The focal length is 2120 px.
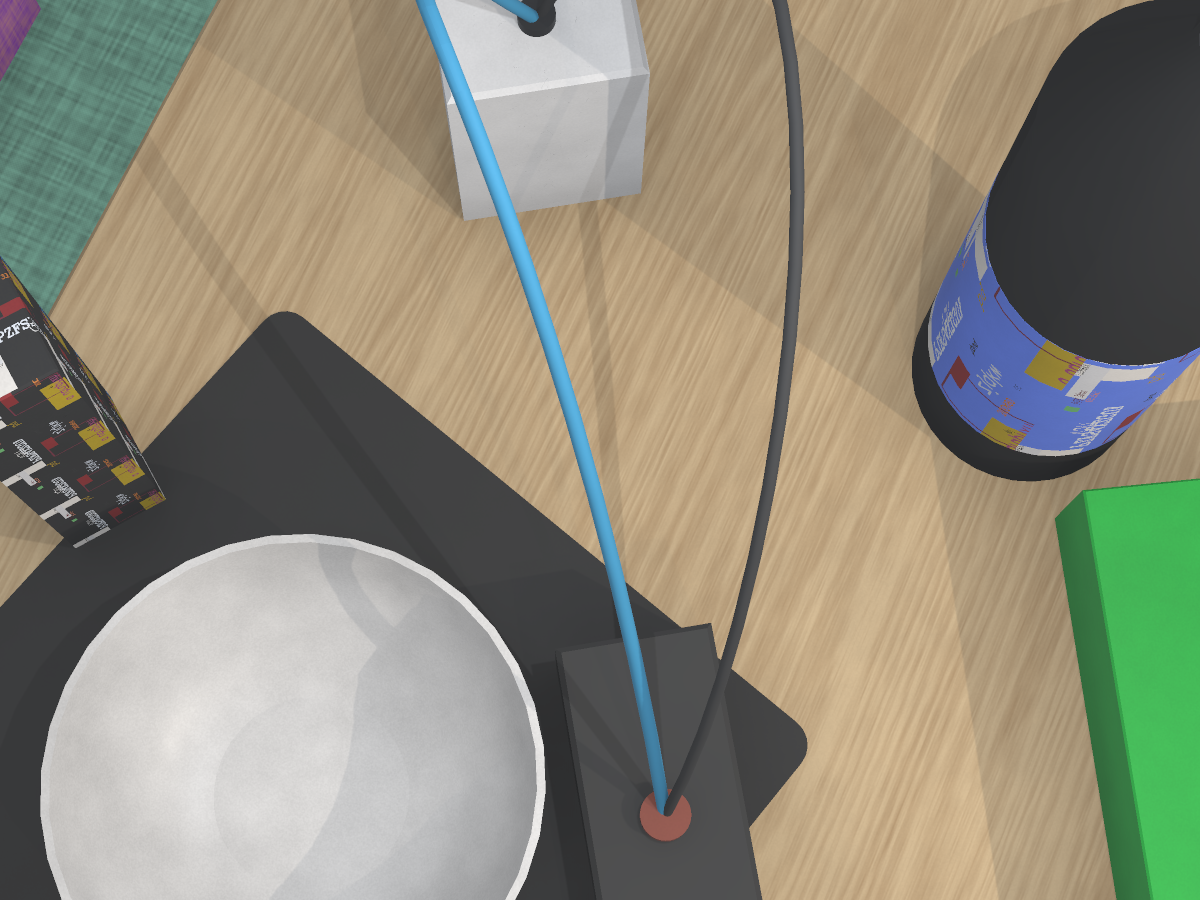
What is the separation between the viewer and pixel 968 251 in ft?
2.325

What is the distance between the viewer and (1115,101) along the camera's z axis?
575mm

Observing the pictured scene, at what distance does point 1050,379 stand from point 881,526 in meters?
0.133

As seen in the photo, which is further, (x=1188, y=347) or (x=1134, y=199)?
(x=1188, y=347)

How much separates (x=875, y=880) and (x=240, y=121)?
38.7 cm

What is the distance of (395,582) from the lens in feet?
2.502

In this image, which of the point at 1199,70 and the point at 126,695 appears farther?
the point at 126,695

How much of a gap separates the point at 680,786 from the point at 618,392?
0.587ft

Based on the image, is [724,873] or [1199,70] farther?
[724,873]

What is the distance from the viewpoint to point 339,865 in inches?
30.49

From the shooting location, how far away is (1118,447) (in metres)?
0.821

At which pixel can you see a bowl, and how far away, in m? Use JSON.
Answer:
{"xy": [294, 737], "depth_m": 0.786}

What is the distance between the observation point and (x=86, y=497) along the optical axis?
0.761m

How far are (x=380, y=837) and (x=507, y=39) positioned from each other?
0.292 meters

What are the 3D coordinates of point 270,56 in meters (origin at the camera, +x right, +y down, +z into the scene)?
(-0.134, -0.160, 0.859)

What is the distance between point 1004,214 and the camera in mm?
649

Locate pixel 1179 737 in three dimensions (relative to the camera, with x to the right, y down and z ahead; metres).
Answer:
(0.204, 0.101, 0.745)

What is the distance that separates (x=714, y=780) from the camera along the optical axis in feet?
2.443
